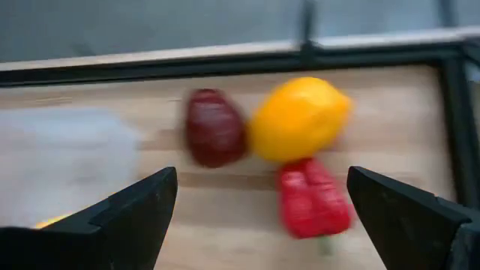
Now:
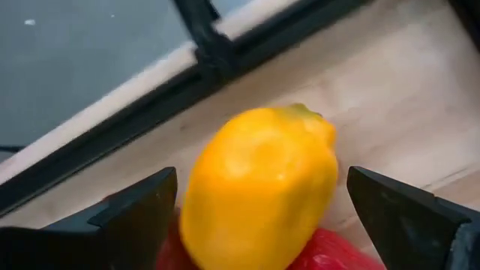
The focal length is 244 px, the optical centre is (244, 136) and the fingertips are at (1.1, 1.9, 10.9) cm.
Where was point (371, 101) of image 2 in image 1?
[373, 116]
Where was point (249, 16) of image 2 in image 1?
[344, 41]
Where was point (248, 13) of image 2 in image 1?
[344, 40]
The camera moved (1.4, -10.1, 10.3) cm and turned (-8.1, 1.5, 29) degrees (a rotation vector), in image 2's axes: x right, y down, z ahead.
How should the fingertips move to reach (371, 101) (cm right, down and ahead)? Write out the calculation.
Match in image 1: (373, 116)
Lens distortion: small
Corrected for the turn = (373, 116) rotated by (8.1, -1.5, -29) degrees = (335, 22)
Disparity in y = 22 − 101 = -79 px
Pixels from centre = 22 − 136 = -114 px
Depth = (focal length × move down − pixels from centre × move ahead) ÷ disparity = (244 × (-10.1) − (-114) × 10.3) ÷ (-79) = (-2464.4 − (-1174.2)) ÷ (-79) = -1290.2 ÷ (-79) = 16.3 cm
Right of the camera = (x − centre x) × depth ÷ focal length = (371 − 244) × 16.3 ÷ 244 = 8.5 cm
Down from the camera = (y − centre y) × depth ÷ focal length = (101 − 136) × 16.3 ÷ 244 = -2.3 cm
From the fingertips = (right, down, depth) − fingertips = (8.5, -2.3, 16.3) − (1.1, 1.9, 10.9) = (7.4, -4.2, 5.4) cm
Between the fingers? no
